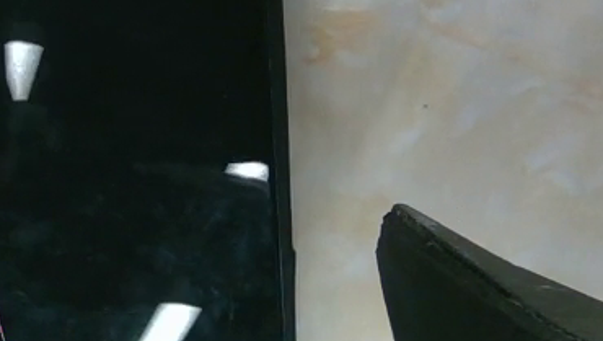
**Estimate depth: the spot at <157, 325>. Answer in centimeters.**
17.0 cm.

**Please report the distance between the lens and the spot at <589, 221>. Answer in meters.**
0.196 m.

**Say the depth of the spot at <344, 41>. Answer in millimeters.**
155 mm.

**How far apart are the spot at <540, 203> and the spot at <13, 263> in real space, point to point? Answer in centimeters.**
13.0 cm.

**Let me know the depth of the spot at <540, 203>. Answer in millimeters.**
190 mm.

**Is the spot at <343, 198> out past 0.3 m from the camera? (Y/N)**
N.

